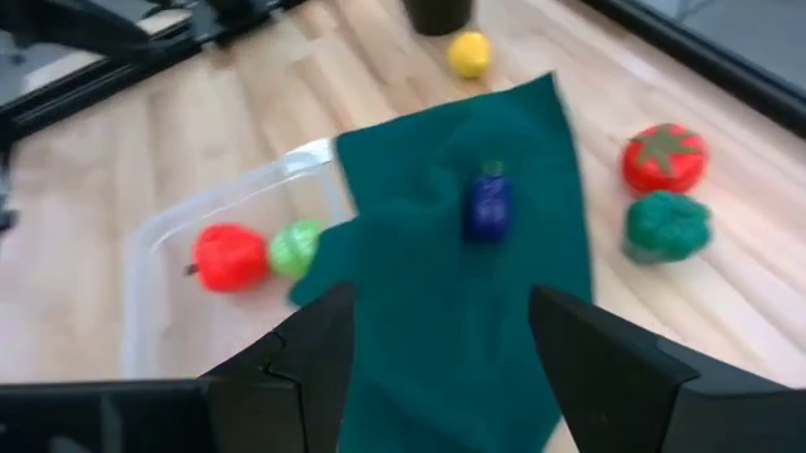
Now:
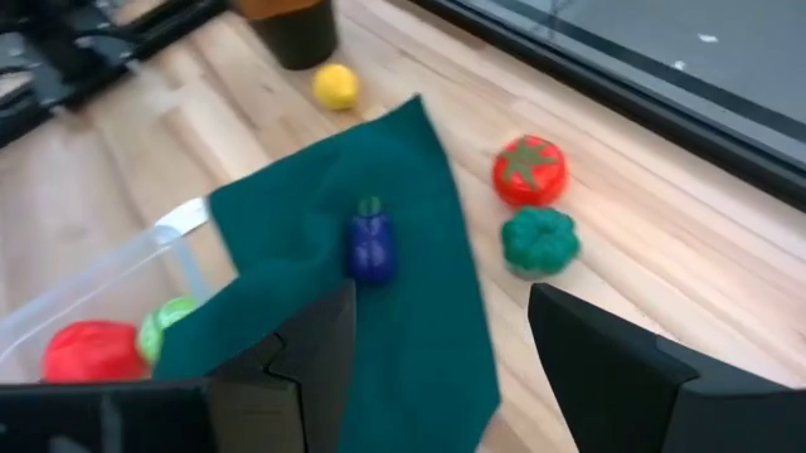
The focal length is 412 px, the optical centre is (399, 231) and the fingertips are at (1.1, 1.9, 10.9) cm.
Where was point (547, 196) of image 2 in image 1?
[680, 185]
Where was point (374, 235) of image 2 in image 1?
[495, 195]
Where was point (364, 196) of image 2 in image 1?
[488, 159]
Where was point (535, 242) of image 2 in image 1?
[667, 224]
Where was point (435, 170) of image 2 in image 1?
[558, 145]
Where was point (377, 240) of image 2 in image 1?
[499, 199]
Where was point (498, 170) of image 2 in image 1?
[630, 153]
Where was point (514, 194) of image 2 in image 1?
[644, 178]
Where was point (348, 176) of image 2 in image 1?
[471, 139]
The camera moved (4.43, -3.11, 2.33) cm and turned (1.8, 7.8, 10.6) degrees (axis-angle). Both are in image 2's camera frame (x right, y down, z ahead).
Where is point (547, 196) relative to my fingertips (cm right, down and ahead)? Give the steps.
In image 1: (680, 185)
Lens distortion: small
Without the rotation = (680, 185) rotated by (-1.8, -7.8, -10.6) degrees = (593, 159)
Parallax in x = 593 - 547 = 46 px
Pixels from centre = 593 - 399 = 194 px
Depth = (focal length * move right - pixels from centre * move ahead) / parallax = (412 * 4.43 - 194 * 2.33) / 46 = (1825.16 - 452.02) / 46 = 1373.14 / 46 = 29.9 cm
Right of the camera = (x - centre x) * depth / focal length = (547 - 399) * 29.9 / 412 = 10.7 cm
Down from the camera = (y - centre y) * depth / focal length = (196 - 231) * 29.9 / 412 = -2.5 cm
From the fingertips = (right, down, depth) - fingertips = (10.7, -2.5, 29.9) - (1.1, 1.9, 10.9) = (9.6, -4.4, 19.0) cm
Between the fingers? no
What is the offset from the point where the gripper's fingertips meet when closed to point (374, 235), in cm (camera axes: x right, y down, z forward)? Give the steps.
In image 1: (495, 195)
Lens distortion: small
Without the rotation = (495, 195) rotated by (-1.8, -7.8, -10.6) degrees = (431, 197)
Parallax in x = 431 - 374 = 57 px
Pixels from centre = 431 - 399 = 32 px
Depth = (focal length * move right - pixels from centre * move ahead) / parallax = (412 * 4.43 - 32 * 2.33) / 57 = (1825.16 - 74.56) / 57 = 1750.6 / 57 = 30.7 cm
Right of the camera = (x - centre x) * depth / focal length = (374 - 399) * 30.7 / 412 = -1.9 cm
Down from the camera = (y - centre y) * depth / focal length = (235 - 231) * 30.7 / 412 = 0.3 cm
From the fingertips = (right, down, depth) - fingertips = (-1.9, 0.3, 30.7) - (1.1, 1.9, 10.9) = (-3.0, -1.6, 19.8) cm
Between the fingers? no
